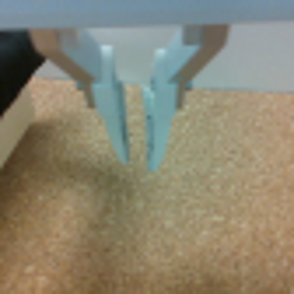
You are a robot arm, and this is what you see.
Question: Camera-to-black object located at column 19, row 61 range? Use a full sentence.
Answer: The black object located at column 19, row 61 lies at roughly 18.0 cm from the camera.

